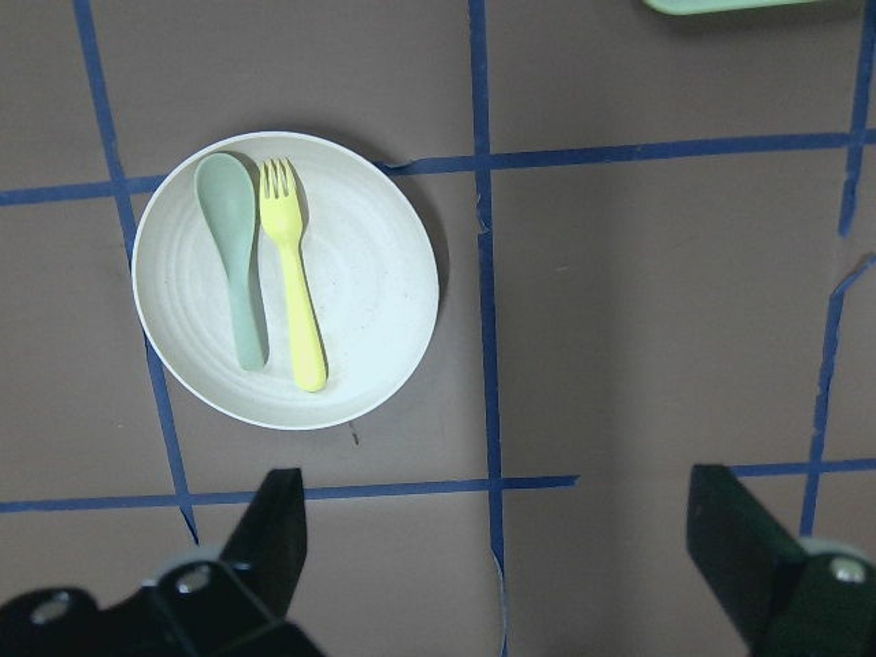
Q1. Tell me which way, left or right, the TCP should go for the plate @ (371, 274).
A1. left

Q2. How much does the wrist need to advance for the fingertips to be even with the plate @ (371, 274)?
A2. 28.2cm

